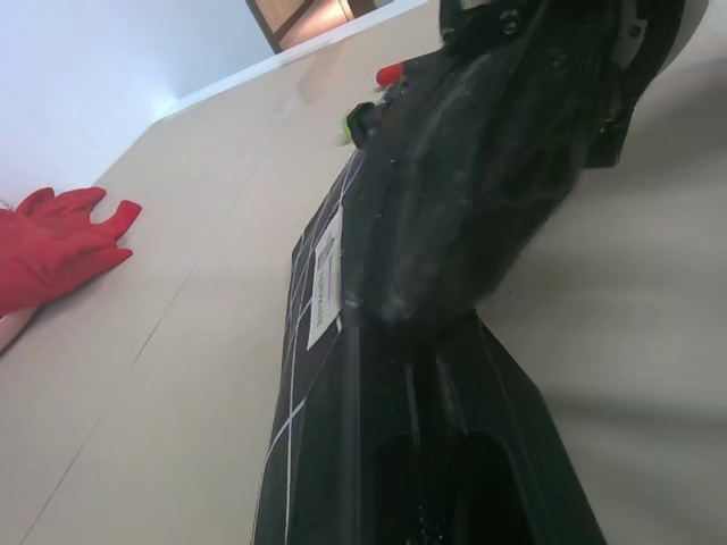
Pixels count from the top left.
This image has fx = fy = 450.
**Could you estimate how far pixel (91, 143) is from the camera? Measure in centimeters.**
about 78.8 cm

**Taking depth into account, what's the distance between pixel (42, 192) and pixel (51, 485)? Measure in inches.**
about 22.3 in

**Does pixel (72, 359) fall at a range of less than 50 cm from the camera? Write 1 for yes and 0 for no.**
1

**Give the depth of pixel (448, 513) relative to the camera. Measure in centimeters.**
about 6.0 cm

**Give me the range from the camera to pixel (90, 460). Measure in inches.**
about 10.3 in

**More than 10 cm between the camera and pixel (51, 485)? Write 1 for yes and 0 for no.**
1

